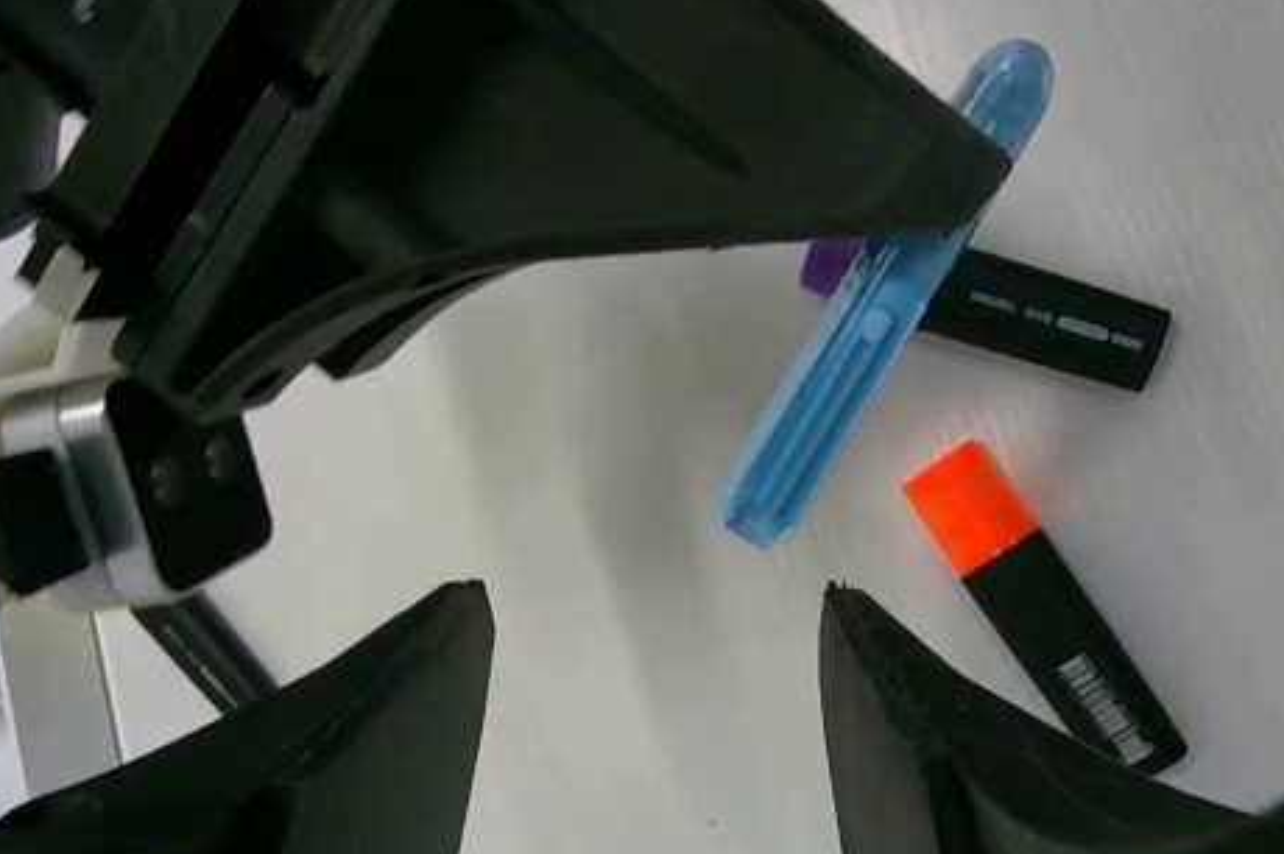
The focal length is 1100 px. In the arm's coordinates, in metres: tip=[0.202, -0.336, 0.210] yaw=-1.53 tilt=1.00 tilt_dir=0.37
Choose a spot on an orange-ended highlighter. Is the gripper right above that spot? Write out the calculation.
Orange-ended highlighter: pixel (1048, 612)
Spot straight below the gripper: (963, 569)
Offset right in the image ~ 0.024 m
Offset up in the image ~ -0.012 m
Image right, in the arm's axes = (cos(yaw), sin(yaw)) = (cos(-1.53), sin(-1.53)) = (0.041, -0.999)
Image up, in the arm's axes = (-sin(yaw), cos(yaw)) = (0.999, 0.041)
Move = offset right * image right + offset up * image up = 0.024 * (0.041, -0.999) + (-0.012) * (0.999, 0.041) = (-0.011, -0.024) m
Goal = tip + move = (0.202, -0.336) + (-0.011, -0.024) = (0.191, -0.360) m
Length of the move = sqrt((-0.011)**2 + (-0.024)**2) = 0.026 m
Lined up (within 0.02 m)? 0.026 >= 0.02, so no
